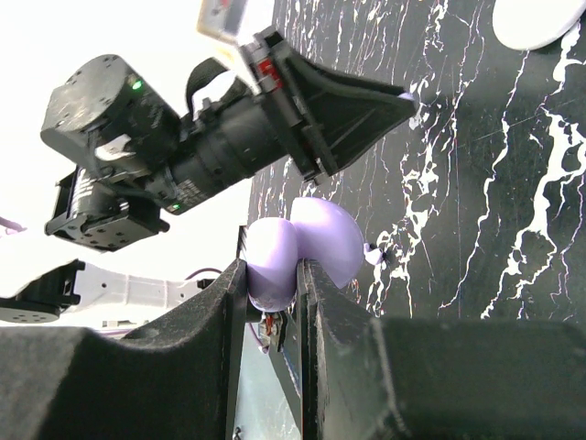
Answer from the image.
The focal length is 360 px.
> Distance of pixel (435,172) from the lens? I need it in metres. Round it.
Roughly 0.27 m from the viewpoint.
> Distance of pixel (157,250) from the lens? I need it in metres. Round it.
Roughly 0.89 m from the viewpoint.
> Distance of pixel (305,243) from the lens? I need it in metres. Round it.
Roughly 0.15 m from the viewpoint.
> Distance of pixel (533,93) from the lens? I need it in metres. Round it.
Roughly 0.20 m from the viewpoint.
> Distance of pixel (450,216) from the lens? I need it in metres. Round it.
Roughly 0.26 m from the viewpoint.
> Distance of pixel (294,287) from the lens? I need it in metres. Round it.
Roughly 0.14 m from the viewpoint.
